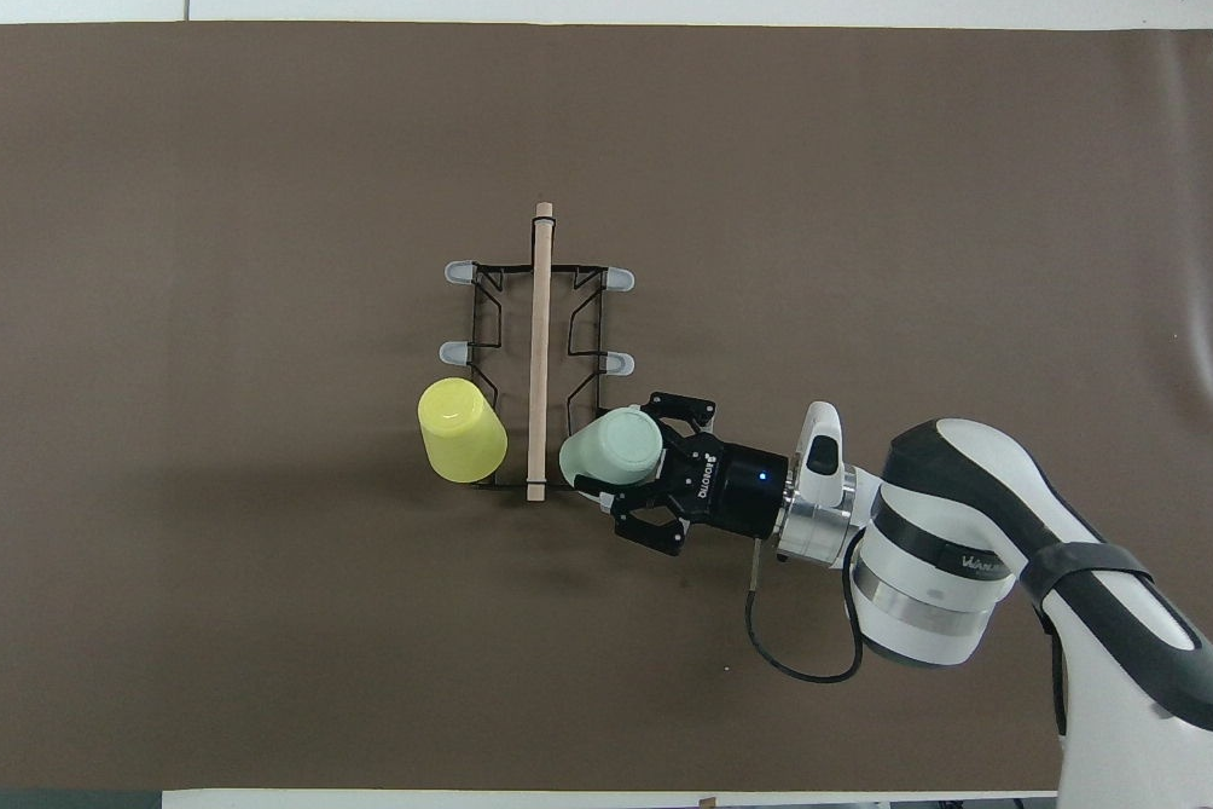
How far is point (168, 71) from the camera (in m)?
0.89
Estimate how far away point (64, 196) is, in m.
0.88
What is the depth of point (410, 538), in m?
0.84
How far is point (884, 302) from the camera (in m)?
0.87
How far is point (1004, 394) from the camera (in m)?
0.85
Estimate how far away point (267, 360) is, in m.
0.86
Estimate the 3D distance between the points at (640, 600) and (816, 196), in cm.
46.2
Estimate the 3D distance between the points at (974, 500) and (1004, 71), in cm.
59.5
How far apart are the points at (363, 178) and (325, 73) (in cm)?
12.2
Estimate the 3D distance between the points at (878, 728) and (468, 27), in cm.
83.6
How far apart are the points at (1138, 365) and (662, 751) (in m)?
0.62
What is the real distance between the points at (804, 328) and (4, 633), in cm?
86.7
